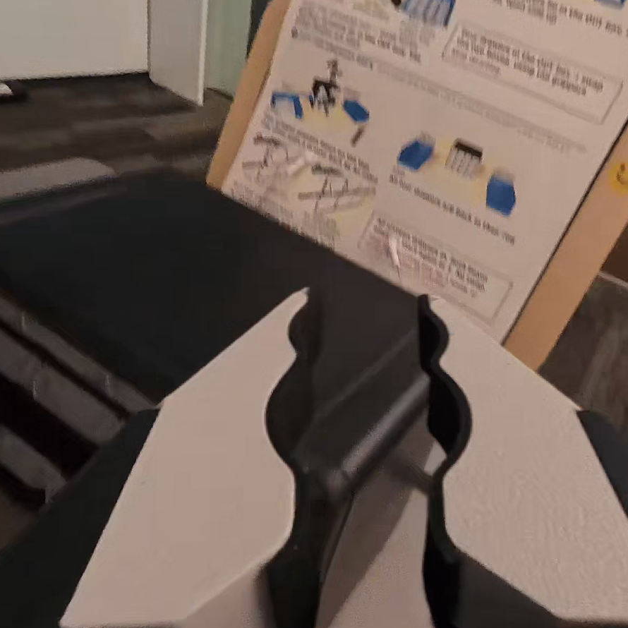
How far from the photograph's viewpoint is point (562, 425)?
86mm

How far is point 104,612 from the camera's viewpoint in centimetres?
6.6

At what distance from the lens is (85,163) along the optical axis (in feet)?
2.889

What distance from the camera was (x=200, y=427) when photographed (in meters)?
0.093

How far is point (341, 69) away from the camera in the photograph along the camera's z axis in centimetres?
46.4

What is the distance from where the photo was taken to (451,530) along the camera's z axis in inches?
2.78

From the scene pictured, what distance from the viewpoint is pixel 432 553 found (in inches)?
2.80

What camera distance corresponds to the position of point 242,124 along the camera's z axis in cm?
52.2

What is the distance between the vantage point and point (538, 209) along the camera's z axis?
391 millimetres
